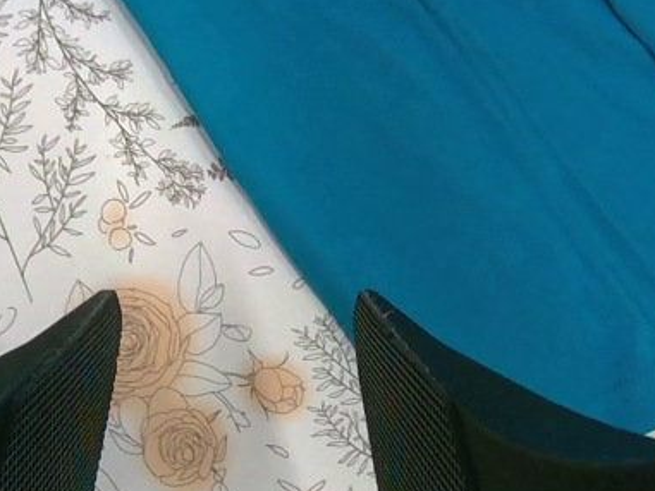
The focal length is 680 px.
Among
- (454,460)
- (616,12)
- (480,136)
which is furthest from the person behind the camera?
(616,12)

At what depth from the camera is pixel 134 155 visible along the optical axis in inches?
9.66

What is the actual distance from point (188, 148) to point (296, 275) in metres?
0.063

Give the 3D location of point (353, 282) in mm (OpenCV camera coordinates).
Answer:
(9, 13, 253)

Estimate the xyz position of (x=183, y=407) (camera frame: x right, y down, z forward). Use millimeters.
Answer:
(-51, 58, 237)

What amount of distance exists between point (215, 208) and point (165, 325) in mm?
47

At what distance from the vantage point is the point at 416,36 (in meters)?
0.273

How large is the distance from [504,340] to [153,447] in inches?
5.22

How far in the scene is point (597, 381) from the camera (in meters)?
0.264

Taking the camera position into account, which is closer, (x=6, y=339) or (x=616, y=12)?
(x=6, y=339)

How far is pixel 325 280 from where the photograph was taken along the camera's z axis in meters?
0.251

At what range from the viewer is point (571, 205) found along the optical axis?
0.906ft

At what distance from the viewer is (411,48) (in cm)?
27.1

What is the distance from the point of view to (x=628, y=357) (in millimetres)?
268

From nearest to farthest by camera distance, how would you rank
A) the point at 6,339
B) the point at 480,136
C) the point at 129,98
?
1. the point at 6,339
2. the point at 129,98
3. the point at 480,136

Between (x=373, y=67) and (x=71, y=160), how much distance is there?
4.79 inches

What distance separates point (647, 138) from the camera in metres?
0.292

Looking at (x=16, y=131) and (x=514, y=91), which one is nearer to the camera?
(x=16, y=131)

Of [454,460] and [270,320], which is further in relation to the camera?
[270,320]

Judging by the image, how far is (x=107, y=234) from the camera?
9.42 inches

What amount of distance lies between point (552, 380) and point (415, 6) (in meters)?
0.154

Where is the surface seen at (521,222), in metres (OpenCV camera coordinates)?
(0.073, -0.009, 0.269)
